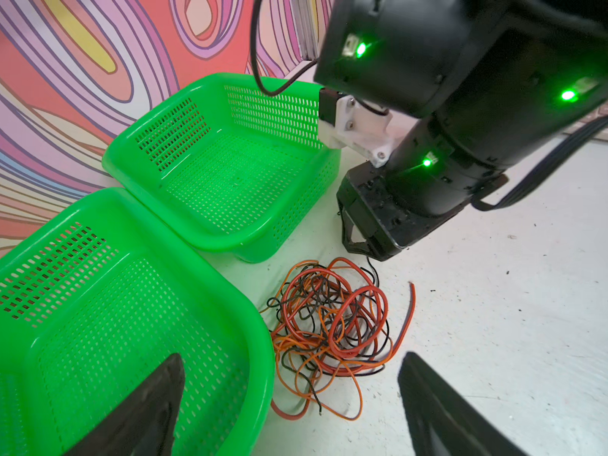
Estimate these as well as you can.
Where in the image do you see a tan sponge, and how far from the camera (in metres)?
not in frame
What's the distance to the spot at [334, 433] from the camera position, in metres? Number only.
0.221
Does this frame include the white worktop? True or false?
true
